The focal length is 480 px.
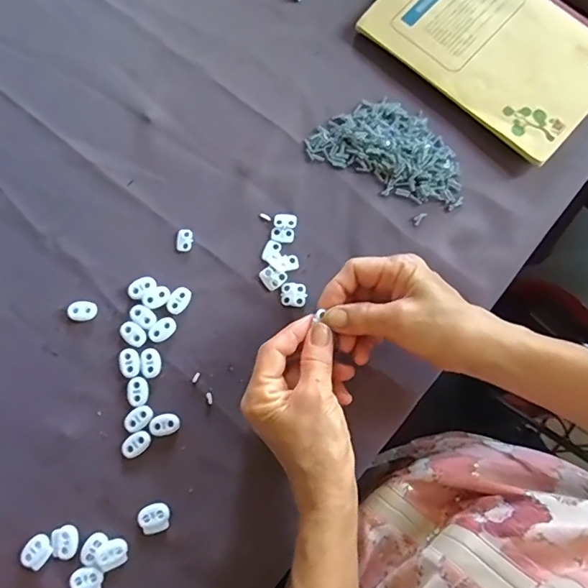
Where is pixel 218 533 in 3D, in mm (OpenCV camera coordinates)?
(-56, 176, 351)

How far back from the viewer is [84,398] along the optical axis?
376mm

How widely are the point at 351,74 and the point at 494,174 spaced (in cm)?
15.7

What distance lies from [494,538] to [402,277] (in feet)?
0.548

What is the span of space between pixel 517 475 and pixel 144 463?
0.911 ft

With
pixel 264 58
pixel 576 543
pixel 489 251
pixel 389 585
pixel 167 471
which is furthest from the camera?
pixel 264 58

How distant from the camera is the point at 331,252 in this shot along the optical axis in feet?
1.303

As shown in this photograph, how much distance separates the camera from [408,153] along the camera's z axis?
41.1 centimetres

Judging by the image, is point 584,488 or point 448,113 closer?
point 584,488

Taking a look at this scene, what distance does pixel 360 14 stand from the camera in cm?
45.4

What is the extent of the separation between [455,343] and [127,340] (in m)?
0.247

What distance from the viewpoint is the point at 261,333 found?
38.1 cm

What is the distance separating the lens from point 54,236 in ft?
1.337

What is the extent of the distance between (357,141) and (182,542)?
1.143ft

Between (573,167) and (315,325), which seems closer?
(315,325)

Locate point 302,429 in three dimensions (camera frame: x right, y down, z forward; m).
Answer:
(0.005, 0.082, 0.290)

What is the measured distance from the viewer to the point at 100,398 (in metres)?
0.374

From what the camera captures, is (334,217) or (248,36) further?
(248,36)

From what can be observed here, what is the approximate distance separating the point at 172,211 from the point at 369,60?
0.228 meters

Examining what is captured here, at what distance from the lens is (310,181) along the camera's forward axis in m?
0.413

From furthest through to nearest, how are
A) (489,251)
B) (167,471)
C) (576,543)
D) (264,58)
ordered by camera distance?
(264,58)
(489,251)
(167,471)
(576,543)

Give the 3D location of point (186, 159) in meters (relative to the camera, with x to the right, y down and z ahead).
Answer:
(-0.094, -0.118, 0.420)

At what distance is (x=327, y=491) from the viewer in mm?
283
